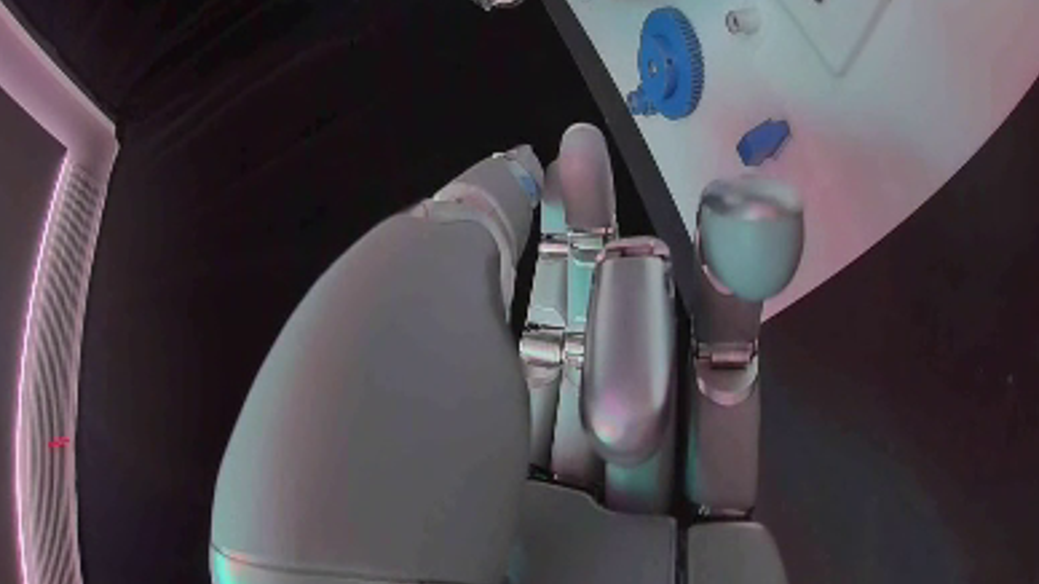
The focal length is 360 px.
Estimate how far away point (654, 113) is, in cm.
24.5
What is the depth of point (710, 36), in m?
0.170
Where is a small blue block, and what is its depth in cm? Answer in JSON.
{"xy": [769, 137], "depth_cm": 13.5}
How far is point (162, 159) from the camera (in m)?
0.971
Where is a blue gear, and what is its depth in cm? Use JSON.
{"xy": [670, 57], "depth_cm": 19.2}
